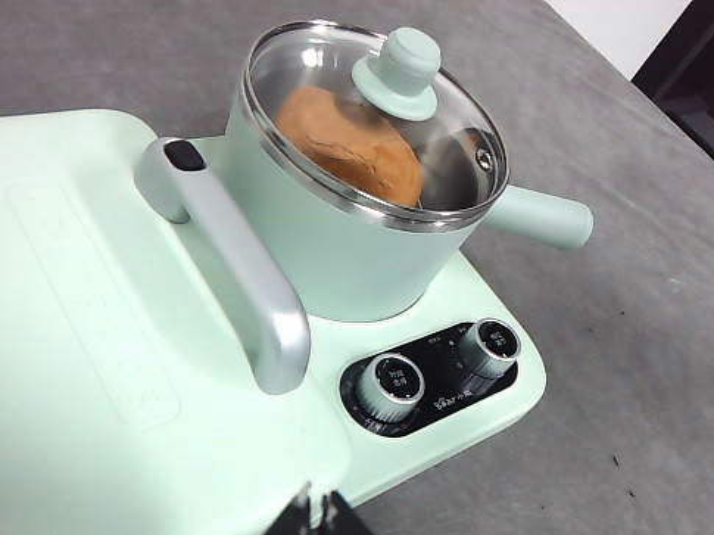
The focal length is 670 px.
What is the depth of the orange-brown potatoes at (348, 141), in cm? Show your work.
Actual span ≈ 8.9 cm
Edges: (282, 106), (423, 181)
Span in pixels = √((423 − 282)² + (181 − 106)²) = 160 px
Depth = focal length × actual span / span in pixels = 670 × 8.9 / 160 = 37.3 cm
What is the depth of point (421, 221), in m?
0.332
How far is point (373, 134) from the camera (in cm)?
36.5
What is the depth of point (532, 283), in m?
0.572
